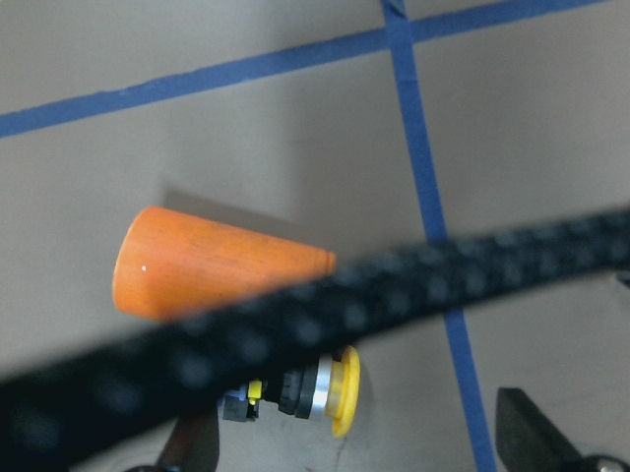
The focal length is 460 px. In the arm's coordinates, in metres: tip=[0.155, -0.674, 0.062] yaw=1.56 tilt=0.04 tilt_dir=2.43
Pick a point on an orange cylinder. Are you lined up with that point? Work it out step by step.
Orange cylinder: at (182, 265)
Spot straight below the gripper: (345, 364)
Gap right in the image ≈ -0.062 m
Gap up in the image ≈ 0.047 m
Image right, in the arm's axes = (cos(yaw), sin(yaw)) = (cos(1.56), sin(1.56)) = (0.011, 1.000)
Image up, in the arm's axes = (-sin(yaw), cos(yaw)) = (-1.000, 0.011)
Move = gap right * image right + gap up * image up = -0.062 * (0.011, 1.000) + 0.047 * (-1.000, 0.011) = (-0.048, -0.061) m
Target = tip + move = (0.155, -0.674) + (-0.048, -0.061) = (0.107, -0.735) m
Length of the move = sqrt((-0.048)^2 + (-0.061)^2) = 0.078 m
Lined up (within 0.02 m)? 0.078 >= 0.02, so no
